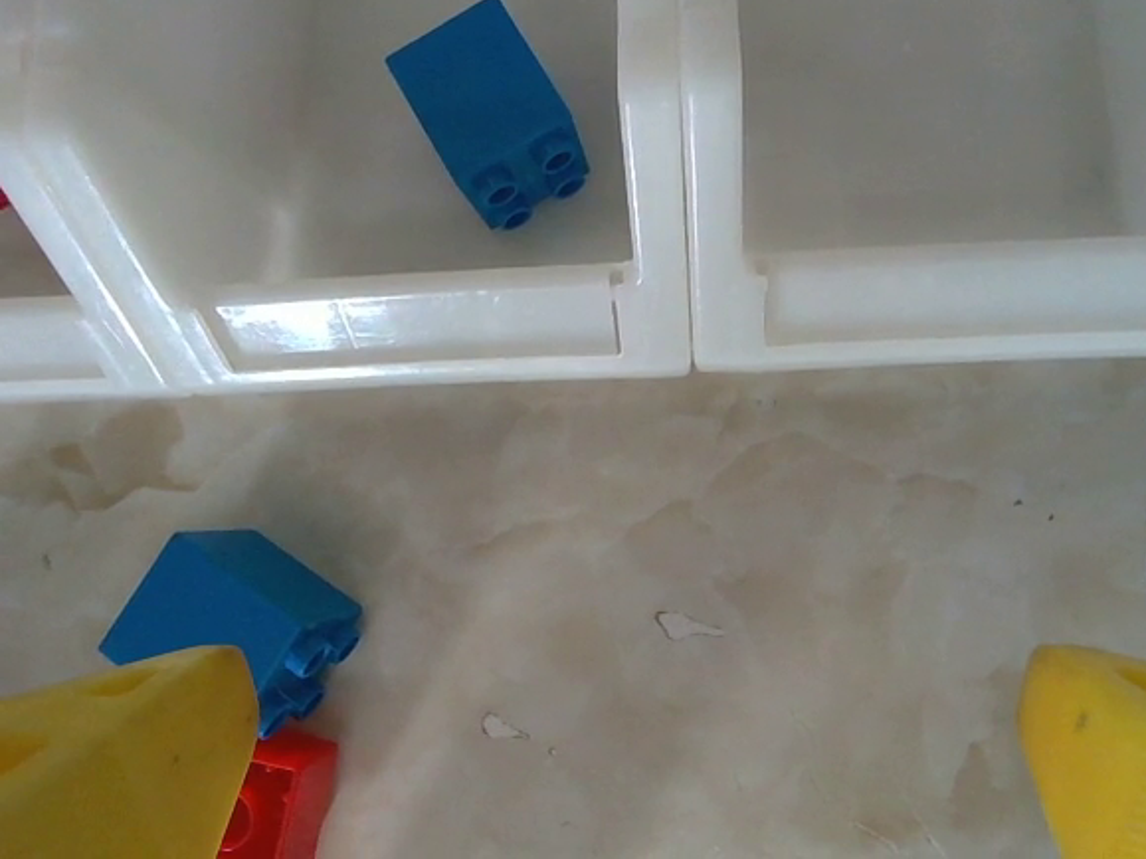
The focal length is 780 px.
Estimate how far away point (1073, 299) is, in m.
0.159
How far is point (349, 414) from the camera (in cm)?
21.1
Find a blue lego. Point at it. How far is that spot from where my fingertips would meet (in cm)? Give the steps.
Where the fingertips would meet: pixel (638, 686), depth ~ 9.3 cm
Blue lego: pixel (481, 95), depth ~ 18.4 cm
Forward = object depth - fingertip depth = 18.4 - 9.3 = 9.1 cm
Right of the fingertips ~ -3.7 cm
Down from the fingertips ~ -10.6 cm
Total distance = sqrt(forward**2 + right**2 + down**2) = sqrt(9.1**2 + (-3.7)**2 + (-10.6)**2) = 14.5 cm
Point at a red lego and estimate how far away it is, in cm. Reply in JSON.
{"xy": [287, 790], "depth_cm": 17.5}
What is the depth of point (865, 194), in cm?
20.4
